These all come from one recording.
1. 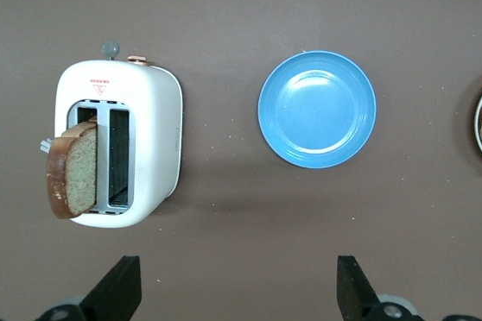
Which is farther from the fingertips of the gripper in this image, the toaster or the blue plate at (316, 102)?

blue plate

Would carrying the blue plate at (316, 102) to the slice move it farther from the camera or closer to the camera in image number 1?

closer

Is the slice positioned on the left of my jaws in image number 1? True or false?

True

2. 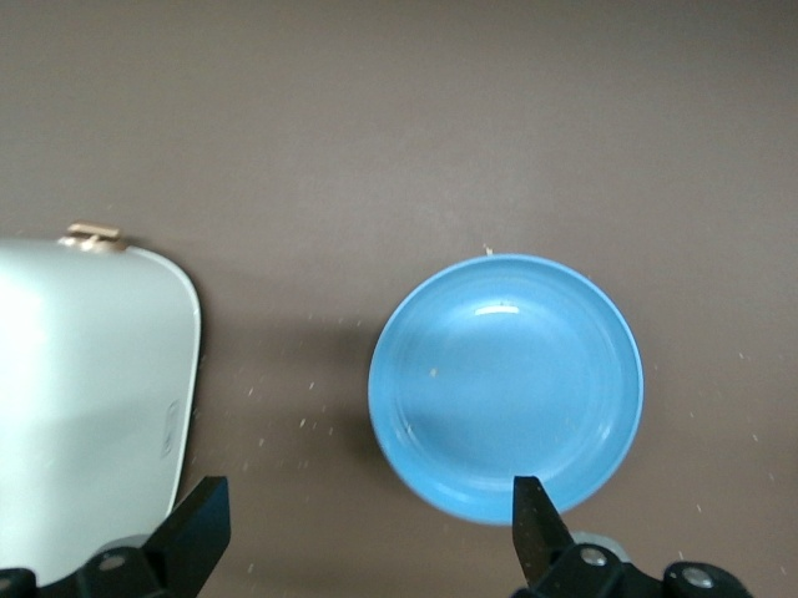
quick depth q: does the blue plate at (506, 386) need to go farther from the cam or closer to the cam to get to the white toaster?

closer

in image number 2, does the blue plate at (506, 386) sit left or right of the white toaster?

right

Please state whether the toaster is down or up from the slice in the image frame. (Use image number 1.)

up

